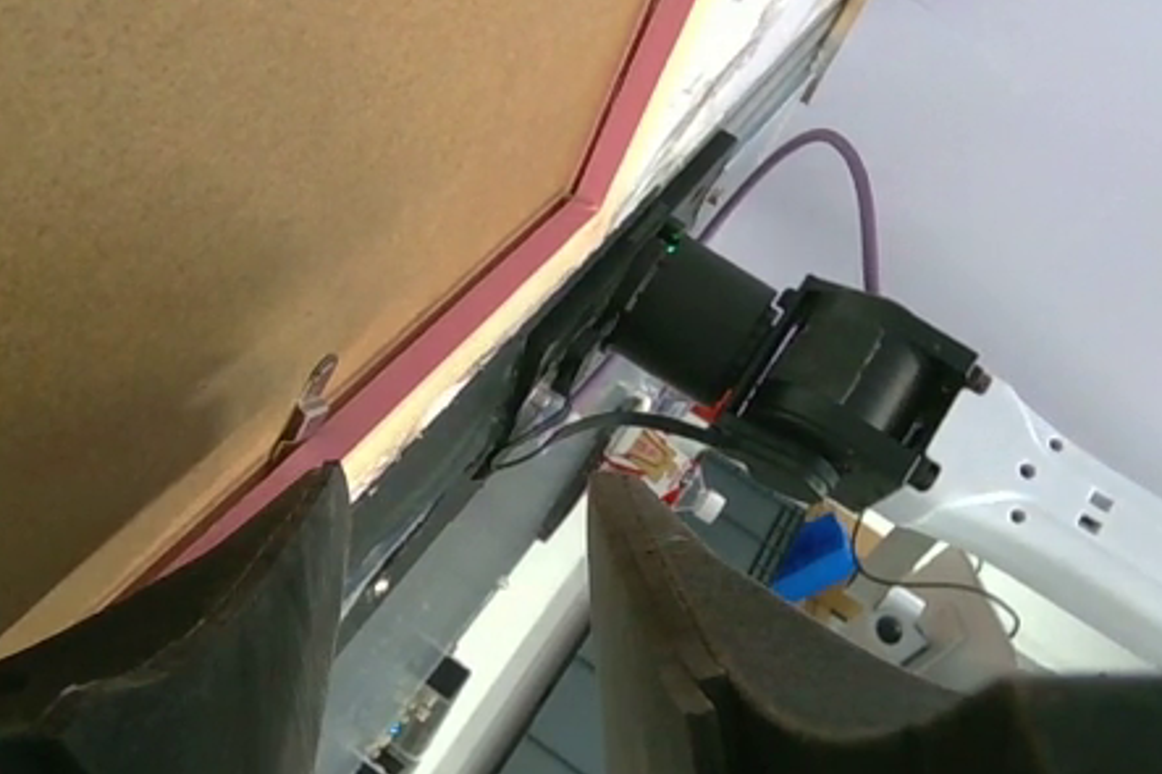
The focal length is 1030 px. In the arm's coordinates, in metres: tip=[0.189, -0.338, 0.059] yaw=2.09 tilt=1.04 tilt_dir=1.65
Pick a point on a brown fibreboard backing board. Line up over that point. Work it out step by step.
Brown fibreboard backing board: pixel (124, 64)
Spot straight below the gripper: (291, 377)
Offset right in the picture: about 0.002 m
Offset up in the picture: about 0.078 m
Picture right, in the arm's axes = (cos(yaw), sin(yaw)) = (cos(2.09), sin(2.09)) = (-0.496, 0.868)
Picture up, in the arm's axes = (-sin(yaw), cos(yaw)) = (-0.868, -0.496)
Move = offset right * picture right + offset up * picture up = 0.002 * (-0.496, 0.868) + 0.078 * (-0.868, -0.496) = (-0.069, -0.037) m
New position = tip + move = (0.189, -0.338) + (-0.069, -0.037) = (0.120, -0.375) m
Distance to move = sqrt((-0.069)^2 + (-0.037)^2) = 0.078 m
Lined up before moving (within 0.02 m)? 0.078 >= 0.02, so no
